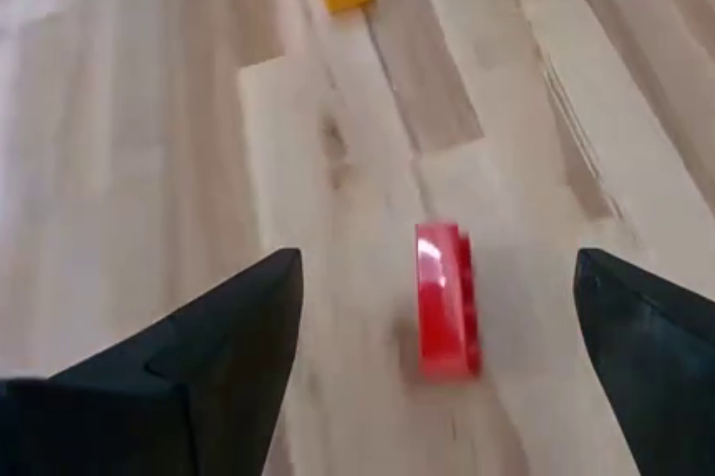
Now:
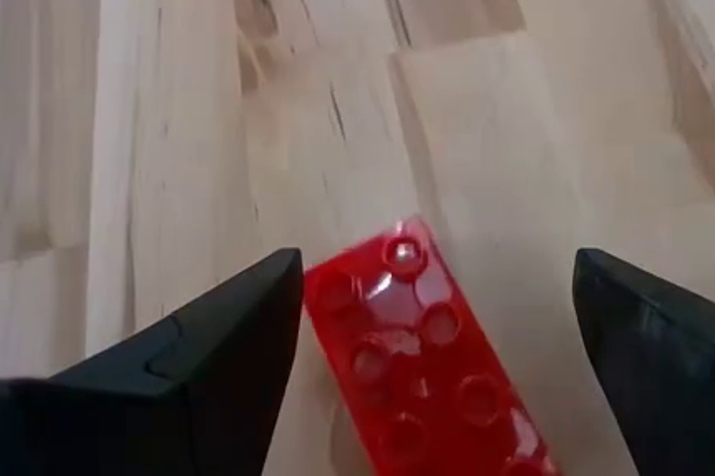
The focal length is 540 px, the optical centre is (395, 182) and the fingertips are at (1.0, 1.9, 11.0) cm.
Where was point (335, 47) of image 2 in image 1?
[381, 159]
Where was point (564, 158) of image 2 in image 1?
[508, 208]
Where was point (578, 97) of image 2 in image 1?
[514, 172]
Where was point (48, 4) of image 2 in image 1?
[219, 151]
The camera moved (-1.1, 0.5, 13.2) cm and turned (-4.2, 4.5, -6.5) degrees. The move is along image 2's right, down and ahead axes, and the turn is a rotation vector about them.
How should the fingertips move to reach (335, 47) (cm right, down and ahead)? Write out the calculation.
Match in image 1: (381, 159)
Lens distortion: small
Without the rotation = (381, 159) rotated by (4.2, -4.5, 6.5) degrees = (343, 115)
Disparity in y = 115 - 47 = 68 px
Pixels from centre = 115 - 182 = -67 px
Depth = (focal length * move down - pixels from centre * move ahead) / disparity = (540 * 0.5 - (-67) * 13.2) / 68 = (270 - (-884.4)) / 68 = 1154.4 / 68 = 17.0 cm
Right of the camera = (x - centre x) * depth / focal length = (335 - 395) * 17.0 / 540 = -1.9 cm
Down from the camera = (y - centre y) * depth / focal length = (47 - 182) * 17.0 / 540 = -4.2 cm
Offset = (right, down, depth) - fingertips = (-1.9, -4.2, 17.0) - (1.0, 1.9, 11.0) = (-2.9, -6.1, 6.0) cm
Between the fingers? no
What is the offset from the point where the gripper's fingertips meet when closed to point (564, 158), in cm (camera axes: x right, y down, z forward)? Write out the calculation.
Match in image 1: (508, 208)
Lens distortion: small
Without the rotation = (508, 208) rotated by (4.2, -4.5, 6.5) degrees = (463, 178)
Disparity in x = 463 - 564 = -101 px
Pixels from centre = 463 - 395 = 68 px
Depth = (focal length * move right - pixels from centre * move ahead) / disparity = (540 * (-1.1) - 68 * 13.2) / (-101) = (-594 - 897.6) / (-101) = -1491.6 / (-101) = 14.8 cm
Right of the camera = (x - centre x) * depth / focal length = (564 - 395) * 14.8 / 540 = 4.6 cm
Down from the camera = (y - centre y) * depth / focal length = (158 - 182) * 14.8 / 540 = -0.7 cm
Offset = (right, down, depth) - fingertips = (4.6, -0.7, 14.8) - (1.0, 1.9, 11.0) = (3.6, -2.6, 3.8) cm
Between the fingers? no
